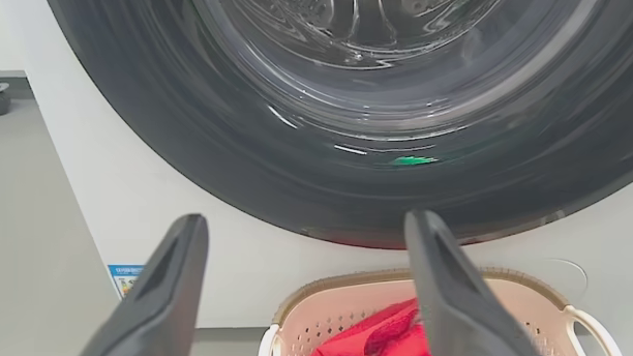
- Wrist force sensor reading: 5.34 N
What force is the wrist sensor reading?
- The wrist force sensor reads 5.34 N.
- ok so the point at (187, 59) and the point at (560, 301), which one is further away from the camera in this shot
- the point at (560, 301)
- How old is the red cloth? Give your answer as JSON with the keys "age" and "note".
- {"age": null, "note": "The photo can't show how old the red cloth is."}
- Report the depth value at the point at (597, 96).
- 0.352 meters
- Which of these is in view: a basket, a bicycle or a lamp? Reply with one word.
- Basket
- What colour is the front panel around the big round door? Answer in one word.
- White
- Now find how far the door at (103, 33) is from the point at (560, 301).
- 0.438 meters
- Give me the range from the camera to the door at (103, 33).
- 0.348 meters
